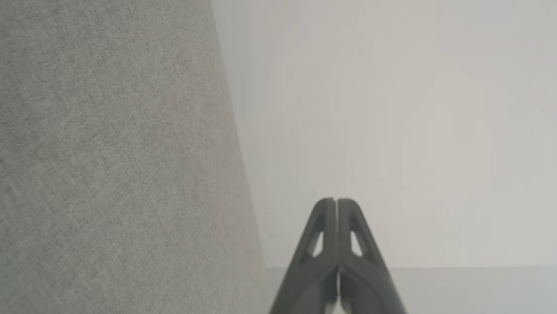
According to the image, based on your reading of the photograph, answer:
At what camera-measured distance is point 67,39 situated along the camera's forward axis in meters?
0.193

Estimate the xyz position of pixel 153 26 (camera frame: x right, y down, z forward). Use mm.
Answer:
(-88, -93, 271)

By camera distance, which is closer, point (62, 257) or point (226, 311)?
point (62, 257)

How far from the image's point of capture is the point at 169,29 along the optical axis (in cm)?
29.5

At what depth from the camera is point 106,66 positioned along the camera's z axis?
22.0 centimetres

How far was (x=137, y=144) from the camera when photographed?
246mm

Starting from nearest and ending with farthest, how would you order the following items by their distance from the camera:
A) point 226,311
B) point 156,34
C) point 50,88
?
point 50,88
point 156,34
point 226,311

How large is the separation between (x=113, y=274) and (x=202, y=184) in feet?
0.417

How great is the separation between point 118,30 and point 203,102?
128 millimetres

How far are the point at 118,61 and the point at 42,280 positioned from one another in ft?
0.412

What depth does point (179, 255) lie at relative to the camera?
0.293m

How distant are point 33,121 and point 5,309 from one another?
0.258ft

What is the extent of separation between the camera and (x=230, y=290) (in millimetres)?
409

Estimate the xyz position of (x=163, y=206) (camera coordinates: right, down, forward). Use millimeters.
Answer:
(-81, 36, 272)

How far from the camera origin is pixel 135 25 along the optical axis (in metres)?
0.249

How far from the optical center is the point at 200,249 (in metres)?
0.331

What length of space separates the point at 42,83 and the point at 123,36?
71mm

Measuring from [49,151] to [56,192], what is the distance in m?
0.019

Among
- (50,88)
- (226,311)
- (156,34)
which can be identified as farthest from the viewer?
(226,311)

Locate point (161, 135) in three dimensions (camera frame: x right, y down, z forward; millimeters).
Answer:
(-83, -16, 274)

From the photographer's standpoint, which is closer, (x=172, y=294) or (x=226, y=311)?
(x=172, y=294)

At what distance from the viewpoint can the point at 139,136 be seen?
24.8cm
